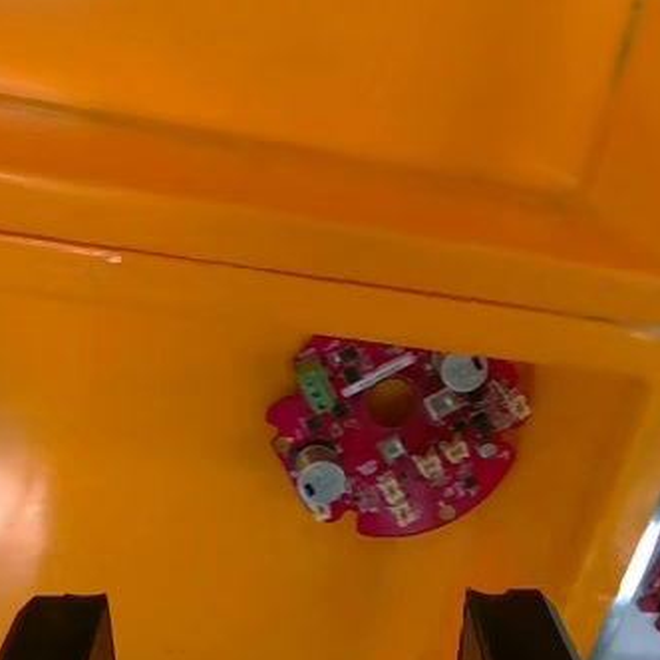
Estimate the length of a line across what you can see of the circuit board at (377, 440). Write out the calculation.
Physical span: about 9.2 cm
Opposite edges: (271, 426), (513, 459)
Span in the image = sqrt((513 - 271)^2 + (459 - 426)^2) = 244 px
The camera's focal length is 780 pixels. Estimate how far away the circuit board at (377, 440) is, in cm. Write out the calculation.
Depth = focal length * physical span / span in the image = 780 * 9.2 / 244 = 29.4 cm
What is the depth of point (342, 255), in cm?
20.0
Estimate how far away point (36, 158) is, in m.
0.197
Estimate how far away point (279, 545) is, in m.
0.306
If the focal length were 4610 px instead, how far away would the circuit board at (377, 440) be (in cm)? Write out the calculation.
Depth = focal length * physical span / span in the image = 4610 * 9.2 / 244 = 173.8 cm
